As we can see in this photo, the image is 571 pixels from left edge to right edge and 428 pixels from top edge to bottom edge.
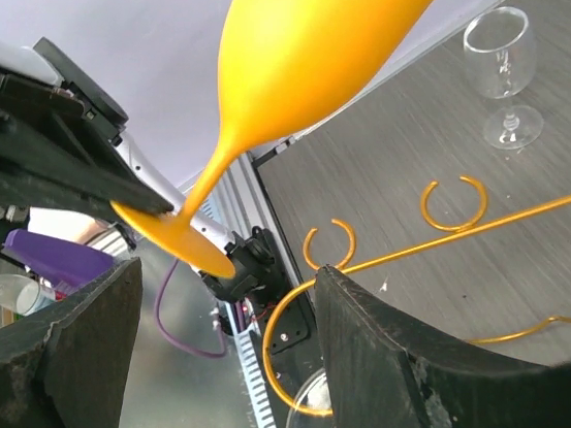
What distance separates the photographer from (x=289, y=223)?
0.73 m

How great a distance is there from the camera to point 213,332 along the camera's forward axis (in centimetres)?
69.8

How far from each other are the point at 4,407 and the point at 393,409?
61mm

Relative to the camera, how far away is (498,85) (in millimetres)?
530

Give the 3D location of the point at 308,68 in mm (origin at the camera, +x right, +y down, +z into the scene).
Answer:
(9, -62, 193)

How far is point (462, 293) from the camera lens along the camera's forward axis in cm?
56.0

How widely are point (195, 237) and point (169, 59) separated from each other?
1.841 feet

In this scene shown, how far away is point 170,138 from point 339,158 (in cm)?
30.7

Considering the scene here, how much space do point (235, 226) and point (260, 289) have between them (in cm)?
18.1

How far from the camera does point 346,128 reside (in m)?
0.76

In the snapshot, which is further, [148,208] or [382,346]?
[148,208]

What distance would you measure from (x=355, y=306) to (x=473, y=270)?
0.51m

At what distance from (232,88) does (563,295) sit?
46.6 cm

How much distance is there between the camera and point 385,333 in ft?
0.29

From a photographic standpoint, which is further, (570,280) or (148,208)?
(570,280)

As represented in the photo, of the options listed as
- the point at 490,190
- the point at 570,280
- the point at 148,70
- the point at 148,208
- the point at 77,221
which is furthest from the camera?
the point at 77,221

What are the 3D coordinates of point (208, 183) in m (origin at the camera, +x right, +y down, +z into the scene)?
(-0.039, -0.015, 0.218)

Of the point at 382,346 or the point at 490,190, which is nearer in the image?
the point at 382,346

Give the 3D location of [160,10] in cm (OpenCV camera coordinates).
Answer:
(-18.2, -29.5, 63.2)

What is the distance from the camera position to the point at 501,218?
0.58m

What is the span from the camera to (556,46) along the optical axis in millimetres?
652

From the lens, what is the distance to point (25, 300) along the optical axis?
0.77m

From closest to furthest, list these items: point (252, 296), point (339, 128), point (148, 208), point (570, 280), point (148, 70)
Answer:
point (148, 208)
point (570, 280)
point (252, 296)
point (148, 70)
point (339, 128)
